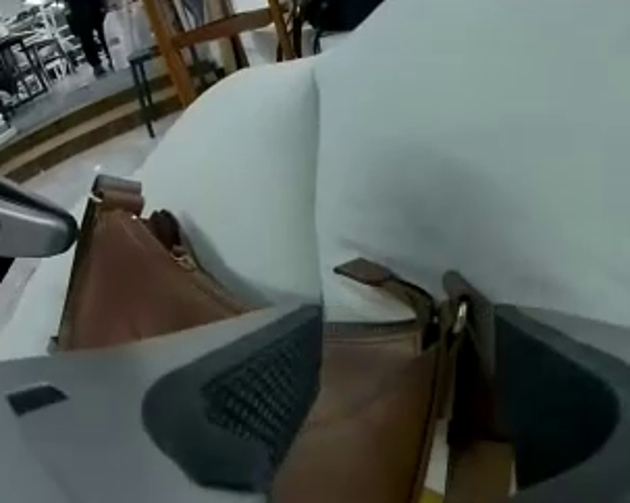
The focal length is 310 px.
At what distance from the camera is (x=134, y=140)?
63.32 inches

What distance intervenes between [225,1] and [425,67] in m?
1.397

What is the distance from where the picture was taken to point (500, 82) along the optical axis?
110 millimetres

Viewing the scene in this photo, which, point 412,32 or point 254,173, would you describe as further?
point 254,173

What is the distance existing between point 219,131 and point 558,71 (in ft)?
0.880

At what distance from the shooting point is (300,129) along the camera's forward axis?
0.239 m

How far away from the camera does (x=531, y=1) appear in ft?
0.286

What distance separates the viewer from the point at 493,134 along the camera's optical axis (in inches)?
4.65

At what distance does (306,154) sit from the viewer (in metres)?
0.238

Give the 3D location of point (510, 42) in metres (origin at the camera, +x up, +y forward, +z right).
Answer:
(0.092, 0.101, 0.085)

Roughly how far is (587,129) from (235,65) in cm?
181.6

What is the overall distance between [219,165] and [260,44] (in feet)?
3.137

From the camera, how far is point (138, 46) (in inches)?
78.20

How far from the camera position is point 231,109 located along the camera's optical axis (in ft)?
0.886

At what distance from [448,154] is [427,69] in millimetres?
51

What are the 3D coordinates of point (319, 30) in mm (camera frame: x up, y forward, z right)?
(441, 545, -16)

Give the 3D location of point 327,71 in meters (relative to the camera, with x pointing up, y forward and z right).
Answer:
(0.137, 0.220, 0.004)

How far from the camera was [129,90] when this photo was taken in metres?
1.774

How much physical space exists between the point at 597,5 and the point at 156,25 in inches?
25.64
